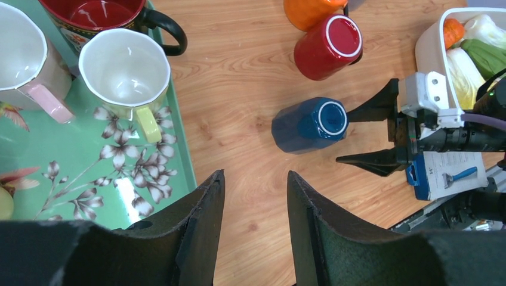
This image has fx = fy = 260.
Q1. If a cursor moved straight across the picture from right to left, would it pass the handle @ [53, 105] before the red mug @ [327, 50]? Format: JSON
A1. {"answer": "no"}

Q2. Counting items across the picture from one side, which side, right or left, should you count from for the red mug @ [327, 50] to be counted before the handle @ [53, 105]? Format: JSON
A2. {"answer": "right"}

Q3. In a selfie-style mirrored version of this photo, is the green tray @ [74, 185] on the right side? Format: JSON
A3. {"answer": "yes"}

